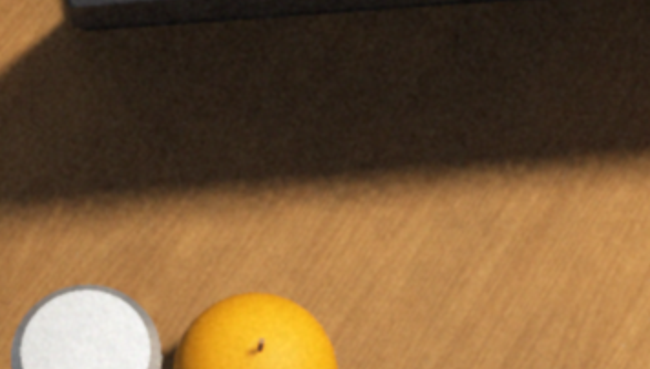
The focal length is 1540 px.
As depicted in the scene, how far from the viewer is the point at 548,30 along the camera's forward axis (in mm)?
773

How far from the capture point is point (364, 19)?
0.77m

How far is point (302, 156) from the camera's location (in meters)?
0.73

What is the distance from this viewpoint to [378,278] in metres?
0.70
